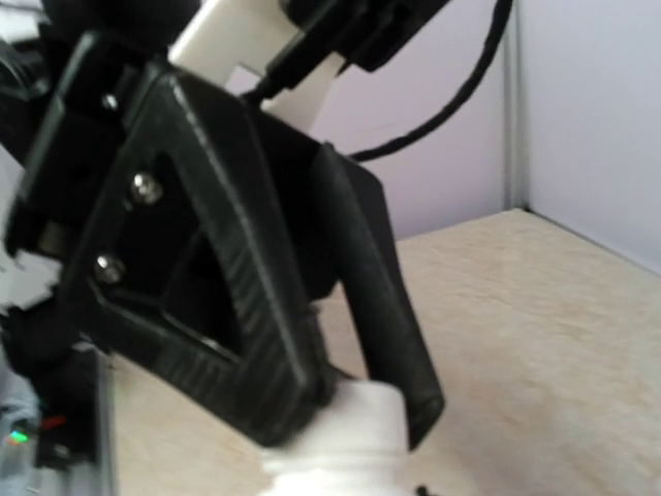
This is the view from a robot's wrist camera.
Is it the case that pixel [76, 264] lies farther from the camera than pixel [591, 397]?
nope
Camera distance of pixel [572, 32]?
~28.3 inches
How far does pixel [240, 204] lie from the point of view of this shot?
~3.7 inches
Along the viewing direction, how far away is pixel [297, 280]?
~3.5 inches
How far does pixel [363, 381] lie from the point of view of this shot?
~3.4 inches
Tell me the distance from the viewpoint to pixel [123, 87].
~4.7 inches
